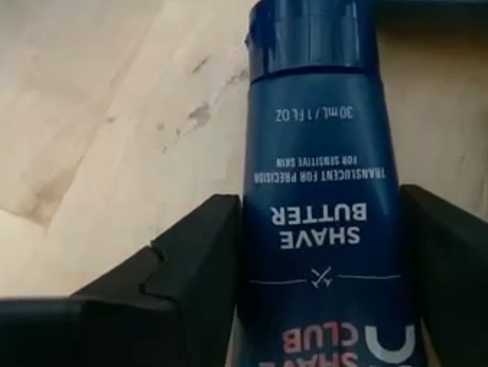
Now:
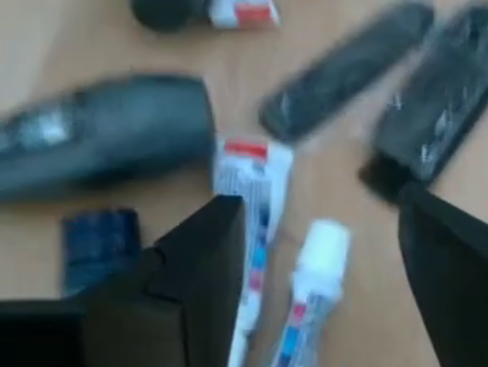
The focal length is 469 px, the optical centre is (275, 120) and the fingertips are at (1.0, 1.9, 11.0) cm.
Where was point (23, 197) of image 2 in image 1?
[447, 18]
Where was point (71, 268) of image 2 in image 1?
out of view
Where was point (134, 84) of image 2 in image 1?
out of view
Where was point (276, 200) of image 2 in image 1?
out of view
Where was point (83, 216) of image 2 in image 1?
out of view
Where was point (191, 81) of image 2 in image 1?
out of view
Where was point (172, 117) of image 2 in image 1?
out of view
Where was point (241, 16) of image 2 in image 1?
out of view
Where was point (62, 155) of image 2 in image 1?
out of view
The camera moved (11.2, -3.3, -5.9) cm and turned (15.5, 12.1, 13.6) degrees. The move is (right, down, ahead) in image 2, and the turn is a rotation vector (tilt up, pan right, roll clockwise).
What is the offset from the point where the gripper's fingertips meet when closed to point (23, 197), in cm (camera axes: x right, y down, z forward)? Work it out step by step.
Match in image 1: (447, 18)
Lens distortion: small
Without the rotation = (447, 18) rotated by (-15.5, -12.1, -13.6) degrees = (327, 124)
Parallax in x = 327 - 23 = 304 px
Pixels from centre = 327 - 275 = 52 px
Depth = (focal length × move right - pixels from centre × move ahead) / parallax = (469 × 11.2 - 52 × (-5.9)) / 304 = (5252.8 - (-306.8)) / 304 = 5559.6 / 304 = 18.3 cm
Right of the camera = (x - centre x) × depth / focal length = (23 - 275) × 18.3 / 469 = -9.8 cm
Down from the camera = (y - centre y) × depth / focal length = (197 - 120) × 18.3 / 469 = 3.0 cm
Offset = (right, down, depth) - fingertips = (-9.8, 3.0, 18.3) - (1.0, 1.9, 11.0) = (-10.8, 1.1, 7.3) cm
Would closing now pinch that exact spot? no
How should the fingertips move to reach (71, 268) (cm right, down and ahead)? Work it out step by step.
Match in image 1: out of view, so can't triangulate
Depth ≈ 15.3 cm
Right of the camera = (x - centre x) × depth / focal length = (71 - 275) × 15.3 / 469 = -6.7 cm
Down from the camera = (y - centre y) × depth / focal length = (268 - 120) × 15.3 / 469 = 4.8 cm
Offset = (right, down, depth) - fingertips = (-6.7, 4.8, 15.3) - (1.0, 1.9, 11.0) = (-7.7, 2.9, 4.3) cm
Would closing now pinch that exact spot? no
